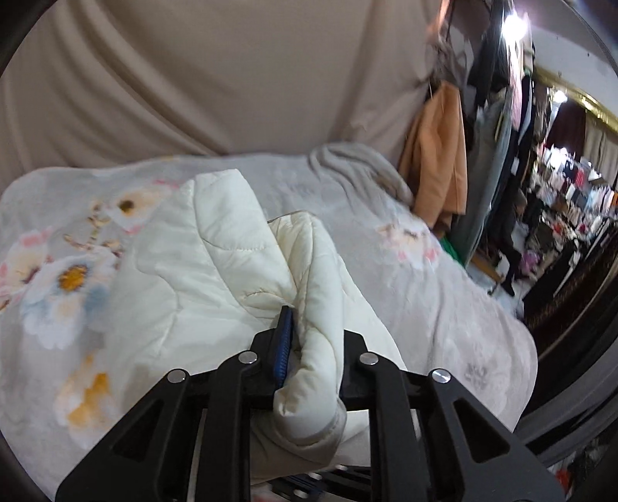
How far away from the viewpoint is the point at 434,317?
39.4cm

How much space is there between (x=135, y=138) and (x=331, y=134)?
1.846 ft

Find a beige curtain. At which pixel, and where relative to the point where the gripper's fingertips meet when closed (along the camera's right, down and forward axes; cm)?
(216, 77), offset (-20.3, -42.5, 26.5)

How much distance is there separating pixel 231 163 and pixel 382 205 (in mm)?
424

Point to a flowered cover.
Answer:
[425,278]

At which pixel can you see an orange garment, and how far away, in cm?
(437, 155), 62.9 cm

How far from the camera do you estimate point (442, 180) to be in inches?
25.35

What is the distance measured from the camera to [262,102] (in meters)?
0.503

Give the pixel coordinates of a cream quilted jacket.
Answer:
(201, 263)

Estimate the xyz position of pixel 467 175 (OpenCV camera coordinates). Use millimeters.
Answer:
(583, -285, 697)

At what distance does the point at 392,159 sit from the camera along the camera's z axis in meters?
0.733

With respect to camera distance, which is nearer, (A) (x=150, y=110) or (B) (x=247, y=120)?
(A) (x=150, y=110)

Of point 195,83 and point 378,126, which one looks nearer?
point 195,83

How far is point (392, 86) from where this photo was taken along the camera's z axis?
0.575 metres

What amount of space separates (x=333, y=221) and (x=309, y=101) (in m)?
0.347

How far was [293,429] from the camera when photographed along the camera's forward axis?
58mm

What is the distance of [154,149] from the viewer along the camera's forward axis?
45.9 centimetres

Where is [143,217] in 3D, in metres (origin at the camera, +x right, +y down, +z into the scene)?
(-0.311, -0.066, 0.367)

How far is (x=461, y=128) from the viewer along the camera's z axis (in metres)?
0.571

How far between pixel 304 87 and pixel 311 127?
0.438 feet

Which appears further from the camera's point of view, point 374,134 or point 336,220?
point 374,134
